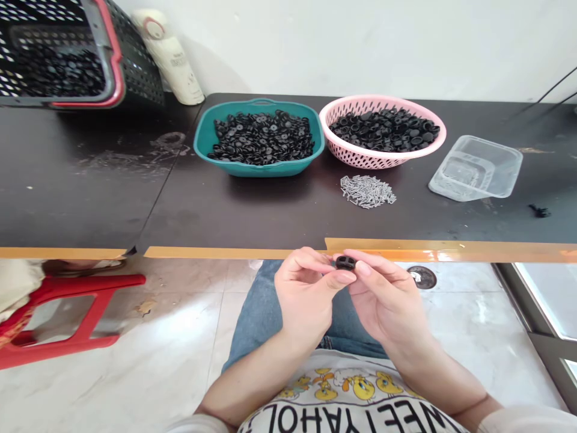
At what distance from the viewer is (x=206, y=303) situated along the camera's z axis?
94.3cm

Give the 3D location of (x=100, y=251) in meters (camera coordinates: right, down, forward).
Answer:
(-0.293, 0.073, 0.308)

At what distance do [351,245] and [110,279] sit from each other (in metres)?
1.25

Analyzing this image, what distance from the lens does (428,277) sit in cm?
102.5

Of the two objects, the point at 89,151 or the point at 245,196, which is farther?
the point at 89,151

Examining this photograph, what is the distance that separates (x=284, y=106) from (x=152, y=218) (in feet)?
1.22

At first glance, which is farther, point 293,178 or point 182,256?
point 293,178

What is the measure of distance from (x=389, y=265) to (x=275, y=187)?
0.848 feet

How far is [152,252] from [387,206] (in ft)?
1.35

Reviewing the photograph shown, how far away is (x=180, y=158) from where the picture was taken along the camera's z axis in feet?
1.34

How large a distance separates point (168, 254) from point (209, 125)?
0.31 m

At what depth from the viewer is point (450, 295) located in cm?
100.8

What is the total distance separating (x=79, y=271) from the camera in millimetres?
876

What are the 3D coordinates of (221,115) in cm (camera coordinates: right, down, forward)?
(-13.0, -26.0, 37.4)

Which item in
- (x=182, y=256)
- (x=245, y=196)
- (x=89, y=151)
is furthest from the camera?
(x=89, y=151)

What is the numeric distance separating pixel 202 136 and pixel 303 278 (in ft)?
1.12

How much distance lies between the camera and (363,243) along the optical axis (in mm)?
310

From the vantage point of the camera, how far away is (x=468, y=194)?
357mm

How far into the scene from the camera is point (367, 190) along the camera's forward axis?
358 millimetres

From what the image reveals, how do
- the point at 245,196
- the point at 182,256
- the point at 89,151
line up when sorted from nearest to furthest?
the point at 182,256 < the point at 245,196 < the point at 89,151

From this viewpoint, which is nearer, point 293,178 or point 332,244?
point 332,244

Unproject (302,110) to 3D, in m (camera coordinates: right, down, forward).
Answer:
(0.028, -0.271, 0.367)

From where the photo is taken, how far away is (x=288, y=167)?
312mm
